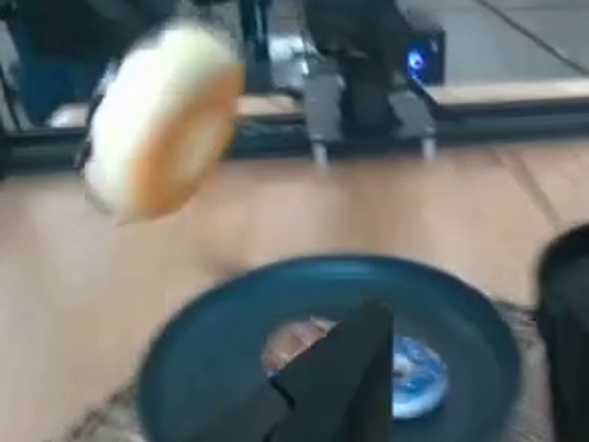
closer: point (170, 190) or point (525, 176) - Point (170, 190)
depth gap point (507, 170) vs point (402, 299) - 20.3 cm
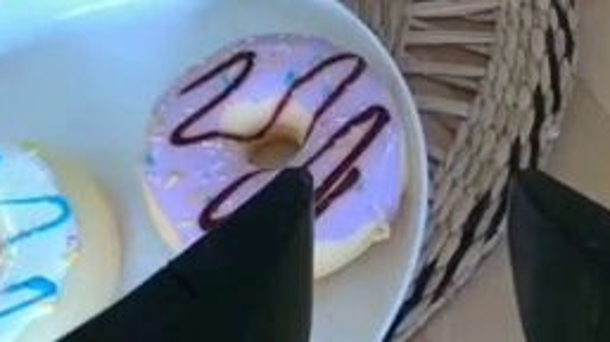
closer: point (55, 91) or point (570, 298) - Point (570, 298)
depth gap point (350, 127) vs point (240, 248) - 14.9 cm
